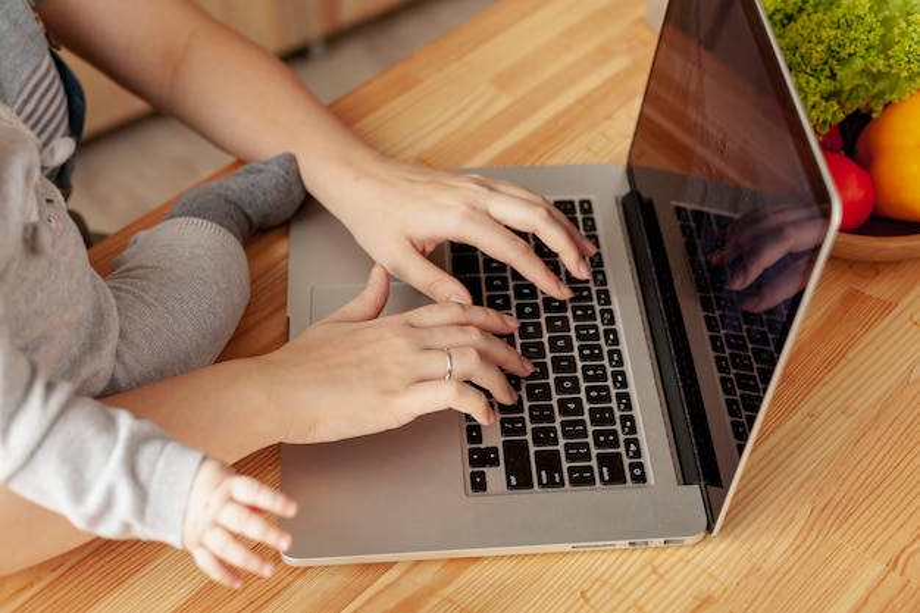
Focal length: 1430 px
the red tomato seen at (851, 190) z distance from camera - 1.006 meters
